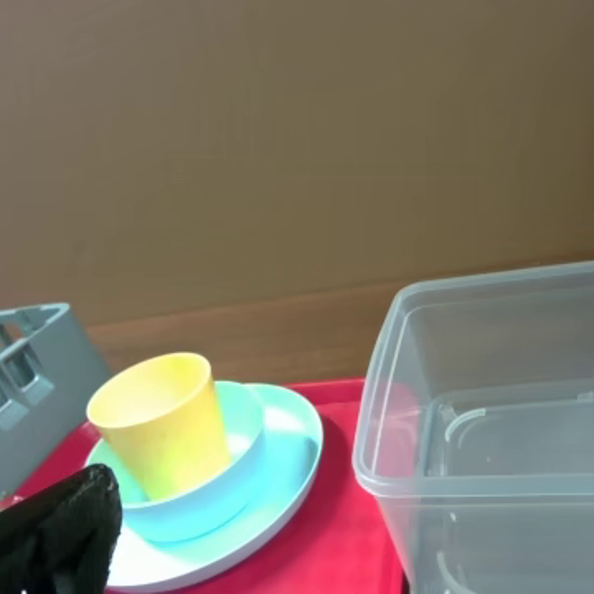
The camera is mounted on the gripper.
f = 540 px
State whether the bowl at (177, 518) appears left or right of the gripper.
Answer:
It's left for the bowl.
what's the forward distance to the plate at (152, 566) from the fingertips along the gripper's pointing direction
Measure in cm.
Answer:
14.0 cm from the fingertips.
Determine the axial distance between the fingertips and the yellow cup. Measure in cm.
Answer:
The yellow cup: 16.9 cm.
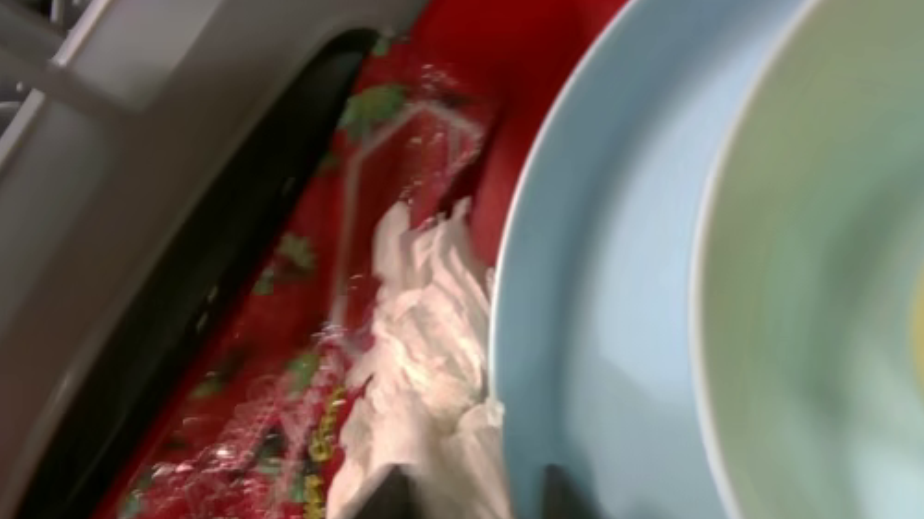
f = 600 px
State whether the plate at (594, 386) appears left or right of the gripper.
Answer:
It's right for the plate at (594, 386).
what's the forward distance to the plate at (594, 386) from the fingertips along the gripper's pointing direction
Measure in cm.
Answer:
1.9 cm from the fingertips.
